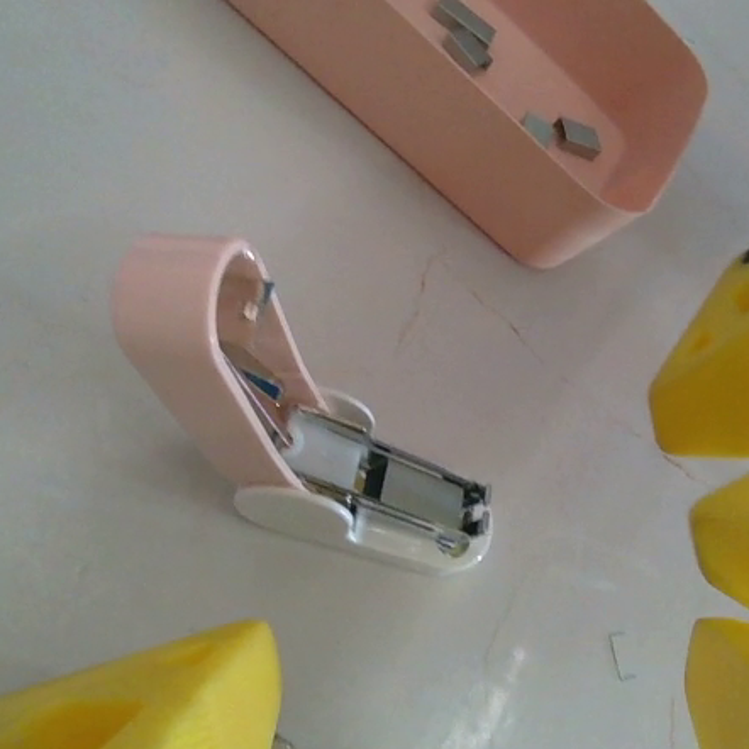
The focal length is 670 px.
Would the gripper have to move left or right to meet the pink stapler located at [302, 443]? left
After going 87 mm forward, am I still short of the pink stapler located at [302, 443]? no
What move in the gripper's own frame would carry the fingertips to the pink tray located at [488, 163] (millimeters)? right: 3, up: 50, forward: 148
